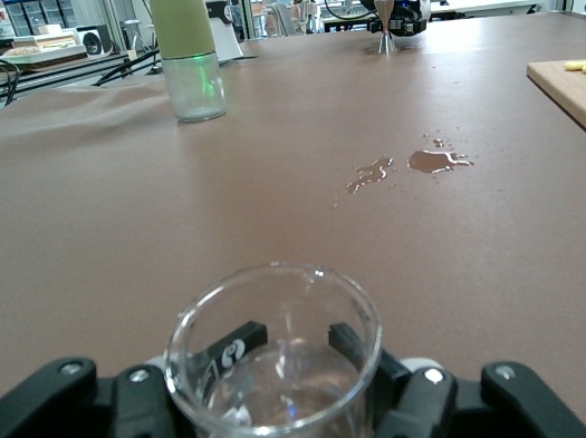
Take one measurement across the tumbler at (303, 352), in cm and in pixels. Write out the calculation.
Real size ≈ 5.7 cm
Edges: (166, 352), (381, 352)
Size in pixels = 381 - 166 = 215 px
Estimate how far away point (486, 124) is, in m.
0.432
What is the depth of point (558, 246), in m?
0.228
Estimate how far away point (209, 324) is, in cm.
13.0
